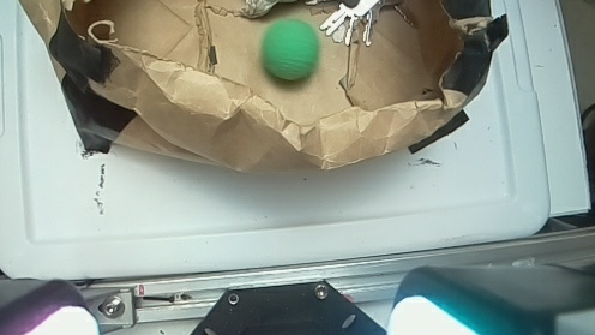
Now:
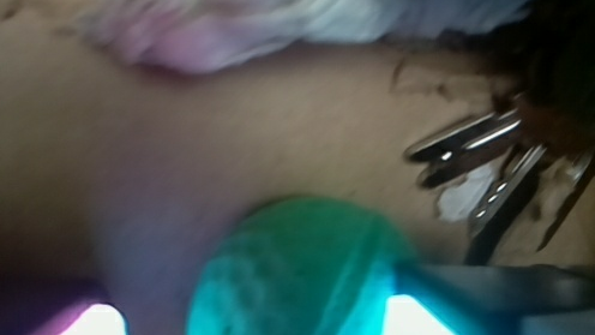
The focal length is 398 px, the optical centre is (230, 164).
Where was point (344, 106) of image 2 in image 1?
[298, 18]
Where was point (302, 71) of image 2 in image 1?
[286, 13]
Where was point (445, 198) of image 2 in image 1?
[333, 35]
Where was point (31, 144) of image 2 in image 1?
[229, 39]
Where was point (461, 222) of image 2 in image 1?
[340, 41]
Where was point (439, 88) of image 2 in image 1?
[322, 10]
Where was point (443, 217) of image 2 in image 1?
[334, 40]
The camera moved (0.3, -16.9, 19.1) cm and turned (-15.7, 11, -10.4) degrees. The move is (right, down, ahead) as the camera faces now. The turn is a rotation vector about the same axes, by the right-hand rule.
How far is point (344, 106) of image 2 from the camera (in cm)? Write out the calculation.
Match in image 1: (298, 18)
Lens distortion: small
Without the rotation = (298, 18) rotated by (15.7, -11, 10.4) degrees = (264, -107)
Shift in y = -107 - 106 = -213 px
Pixels from centre = -107 - 164 = -271 px
Depth = (focal length * move down - pixels from centre * move ahead) / shift = (398 * (-16.9) - (-271) * 19.1) / (-213) = (-6726.2 - (-5176.1)) / (-213) = -1550.1 / (-213) = 7.3 cm
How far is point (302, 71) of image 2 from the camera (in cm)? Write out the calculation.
Match in image 1: (286, 13)
Lens distortion: small
Without the rotation = (286, 13) rotated by (15.7, -11, 10.4) degrees = (253, -118)
Shift in y = -118 - 71 = -189 px
Pixels from centre = -118 - 164 = -282 px
Depth = (focal length * move down - pixels from centre * move ahead) / shift = (398 * (-16.9) - (-282) * 19.1) / (-189) = (-6726.2 - (-5386.2)) / (-189) = -1340 / (-189) = 7.1 cm
